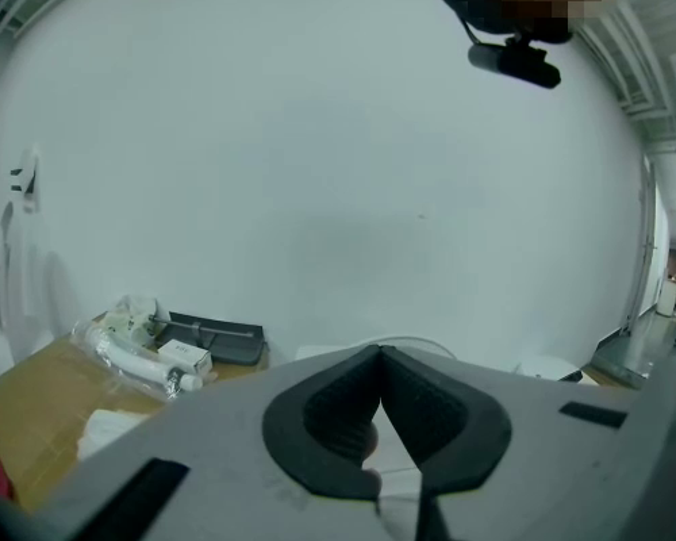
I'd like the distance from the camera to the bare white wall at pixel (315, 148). 436 millimetres
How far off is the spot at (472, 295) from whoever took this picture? 548 millimetres
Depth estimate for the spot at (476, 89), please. 398 millimetres
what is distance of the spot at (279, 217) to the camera 471 millimetres
